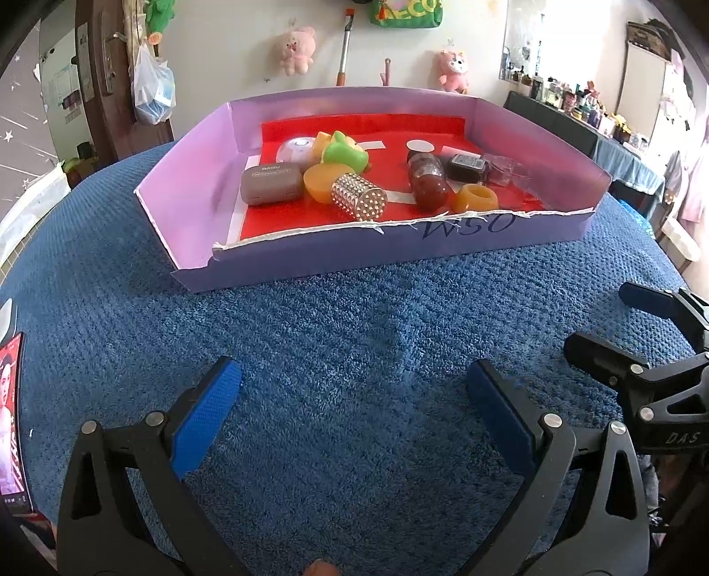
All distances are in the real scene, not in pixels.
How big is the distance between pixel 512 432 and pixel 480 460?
30mm

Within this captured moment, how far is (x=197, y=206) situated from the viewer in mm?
160

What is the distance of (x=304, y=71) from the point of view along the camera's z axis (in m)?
0.91

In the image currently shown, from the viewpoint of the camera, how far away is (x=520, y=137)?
0.745ft

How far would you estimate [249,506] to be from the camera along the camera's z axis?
0.233 ft

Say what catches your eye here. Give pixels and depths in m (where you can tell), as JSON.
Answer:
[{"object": "grey case", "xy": [271, 183], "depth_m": 0.185}, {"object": "phone", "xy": [11, 426]}, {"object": "blue textured cloth", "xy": [346, 337], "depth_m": 0.123}, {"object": "shallow purple box", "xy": [337, 255], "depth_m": 0.133}, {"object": "studded silver cylinder", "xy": [359, 203], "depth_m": 0.162}, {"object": "dark red bottle", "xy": [428, 186], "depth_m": 0.180}]

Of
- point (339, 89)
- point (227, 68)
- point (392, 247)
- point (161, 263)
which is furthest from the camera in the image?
point (227, 68)

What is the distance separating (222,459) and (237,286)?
0.295ft

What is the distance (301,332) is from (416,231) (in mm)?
71

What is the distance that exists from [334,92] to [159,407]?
320 mm

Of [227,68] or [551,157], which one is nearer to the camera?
[551,157]

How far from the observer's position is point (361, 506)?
0.07 m

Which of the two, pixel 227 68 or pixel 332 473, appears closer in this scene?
pixel 332 473

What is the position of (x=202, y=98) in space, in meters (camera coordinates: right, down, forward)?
(-0.728, -0.897, 0.955)

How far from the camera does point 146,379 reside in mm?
101

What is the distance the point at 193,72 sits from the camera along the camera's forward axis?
2.746ft

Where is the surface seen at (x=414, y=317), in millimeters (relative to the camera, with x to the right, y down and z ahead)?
(30, 17, 129)

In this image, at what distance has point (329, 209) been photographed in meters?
0.19
